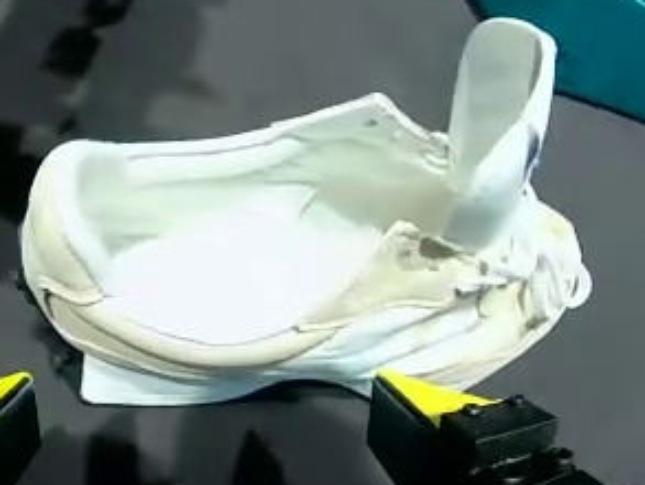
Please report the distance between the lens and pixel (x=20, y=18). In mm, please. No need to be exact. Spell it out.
two hundred eighty-six millimetres
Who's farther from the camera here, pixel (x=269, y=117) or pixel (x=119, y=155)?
pixel (x=269, y=117)
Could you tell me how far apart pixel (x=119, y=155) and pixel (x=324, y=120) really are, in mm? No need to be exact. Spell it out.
seventy-two millimetres
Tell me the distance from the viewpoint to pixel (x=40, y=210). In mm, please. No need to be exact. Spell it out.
one hundred twelve millimetres
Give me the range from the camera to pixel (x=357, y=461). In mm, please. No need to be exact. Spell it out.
two hundred fourteen millimetres
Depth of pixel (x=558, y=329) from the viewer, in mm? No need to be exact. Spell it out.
two hundred eighty-nine millimetres
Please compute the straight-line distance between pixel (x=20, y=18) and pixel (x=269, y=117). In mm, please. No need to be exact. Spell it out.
two hundred twenty-four millimetres
